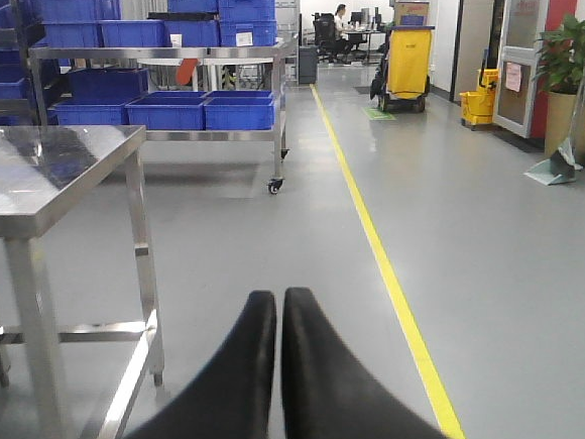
<question>Which is nearer in depth, the potted plant located at (575, 69) or the steel table located at (40, 180)?
1) the potted plant
2) the steel table</question>
<answer>2</answer>
<question>Which is nearer in depth, point (565, 155) or point (112, 320)?
1) point (112, 320)
2) point (565, 155)</question>
<answer>1</answer>
<question>Which is nearer in depth, point (439, 193) or point (45, 321)?
1) point (45, 321)
2) point (439, 193)</question>
<answer>1</answer>
<question>Which is nearer in depth, point (569, 364) or point (495, 283)?
1) point (495, 283)
2) point (569, 364)</question>
<answer>2</answer>
<question>At what distance from the camera does point (579, 31) appear?
1) 4.9 meters
2) 3.2 meters</question>
<answer>2</answer>
